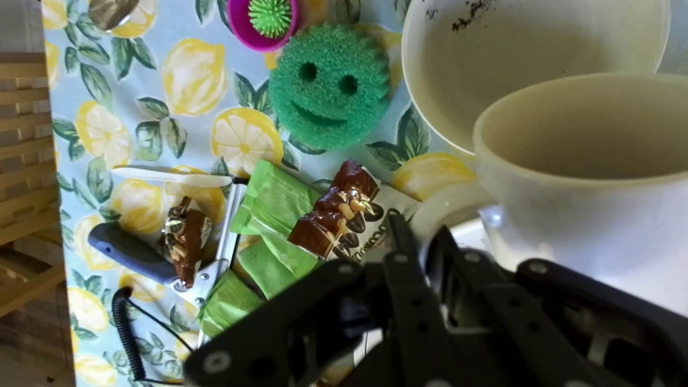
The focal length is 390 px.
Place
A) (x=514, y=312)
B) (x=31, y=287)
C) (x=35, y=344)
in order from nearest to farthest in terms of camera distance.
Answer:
(x=514, y=312) < (x=31, y=287) < (x=35, y=344)

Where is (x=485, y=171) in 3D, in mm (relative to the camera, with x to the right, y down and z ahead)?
(51, -8, 142)

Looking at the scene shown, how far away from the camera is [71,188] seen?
49.0 centimetres

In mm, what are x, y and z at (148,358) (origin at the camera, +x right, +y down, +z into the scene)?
(-283, 236, 566)

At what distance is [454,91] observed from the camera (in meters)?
0.300

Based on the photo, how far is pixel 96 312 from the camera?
1.868 feet

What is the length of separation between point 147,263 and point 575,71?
0.462 meters

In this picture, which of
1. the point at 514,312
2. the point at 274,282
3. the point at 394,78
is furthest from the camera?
the point at 274,282

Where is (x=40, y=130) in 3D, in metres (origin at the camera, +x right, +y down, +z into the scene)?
(-0.613, -0.128, 0.792)

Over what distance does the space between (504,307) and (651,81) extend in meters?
0.118

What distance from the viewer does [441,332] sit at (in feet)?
0.282

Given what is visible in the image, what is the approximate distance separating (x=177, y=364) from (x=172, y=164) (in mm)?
301

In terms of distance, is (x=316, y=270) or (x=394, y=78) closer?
(x=316, y=270)

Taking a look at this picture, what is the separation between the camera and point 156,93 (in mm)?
404

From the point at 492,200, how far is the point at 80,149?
0.487 m

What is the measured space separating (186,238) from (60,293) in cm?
94.5

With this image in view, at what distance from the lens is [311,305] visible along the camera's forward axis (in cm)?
10.1

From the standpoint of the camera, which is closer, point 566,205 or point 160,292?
point 566,205

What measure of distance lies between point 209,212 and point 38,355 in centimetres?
121.0

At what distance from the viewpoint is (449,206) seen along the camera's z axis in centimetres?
14.8

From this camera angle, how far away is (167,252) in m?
0.466

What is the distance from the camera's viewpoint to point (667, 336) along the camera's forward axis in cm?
9.1

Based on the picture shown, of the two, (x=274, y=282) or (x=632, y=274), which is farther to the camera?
(x=274, y=282)
